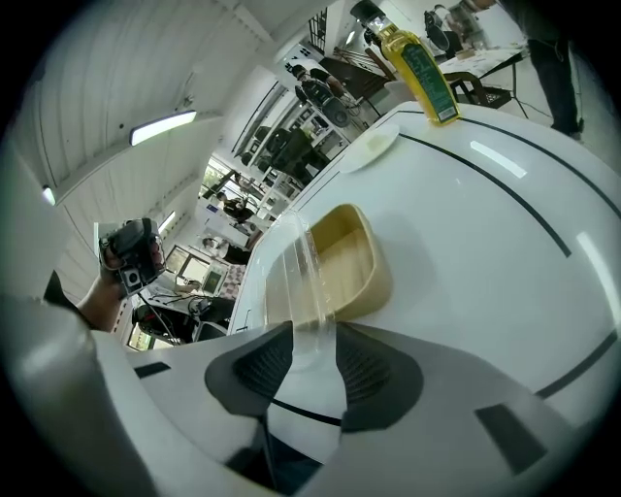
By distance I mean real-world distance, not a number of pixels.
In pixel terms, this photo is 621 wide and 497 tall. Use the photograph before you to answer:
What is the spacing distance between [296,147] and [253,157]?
6.606 feet

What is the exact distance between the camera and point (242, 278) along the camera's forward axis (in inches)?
82.41

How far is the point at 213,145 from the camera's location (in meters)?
3.009

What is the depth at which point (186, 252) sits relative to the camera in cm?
433.8

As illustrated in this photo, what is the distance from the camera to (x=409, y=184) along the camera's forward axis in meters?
0.151

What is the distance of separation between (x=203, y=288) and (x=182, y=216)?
448.3 centimetres

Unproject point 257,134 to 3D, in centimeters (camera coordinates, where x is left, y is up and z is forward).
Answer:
(117.1, 247.0, 254.8)

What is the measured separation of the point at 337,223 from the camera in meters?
0.171

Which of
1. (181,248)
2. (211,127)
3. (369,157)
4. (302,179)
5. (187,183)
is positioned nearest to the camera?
(369,157)

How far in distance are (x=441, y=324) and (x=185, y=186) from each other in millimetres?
5096

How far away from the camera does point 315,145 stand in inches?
108.96

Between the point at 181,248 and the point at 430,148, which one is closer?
the point at 430,148

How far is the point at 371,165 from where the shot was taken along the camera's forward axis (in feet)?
0.761

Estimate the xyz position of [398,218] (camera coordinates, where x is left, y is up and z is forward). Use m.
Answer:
(-0.093, 0.034, 0.145)

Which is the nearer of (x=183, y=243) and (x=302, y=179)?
(x=302, y=179)

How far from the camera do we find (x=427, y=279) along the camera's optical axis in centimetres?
9.5

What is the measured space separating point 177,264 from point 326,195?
599.0cm
